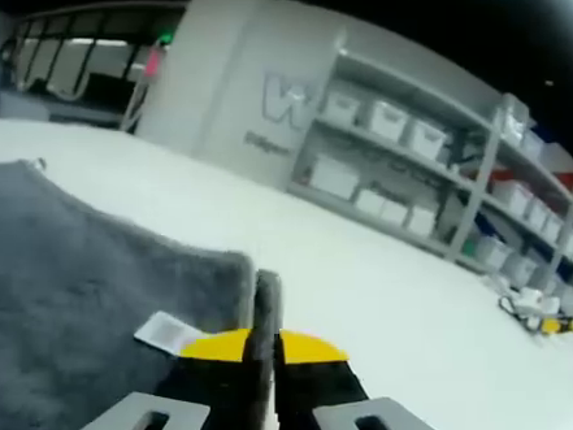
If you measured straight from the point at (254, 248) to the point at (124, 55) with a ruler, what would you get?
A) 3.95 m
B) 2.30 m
A) 3.95 m
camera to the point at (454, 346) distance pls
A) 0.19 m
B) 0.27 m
B) 0.27 m
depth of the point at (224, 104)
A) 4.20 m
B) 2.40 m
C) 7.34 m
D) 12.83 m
B) 2.40 m
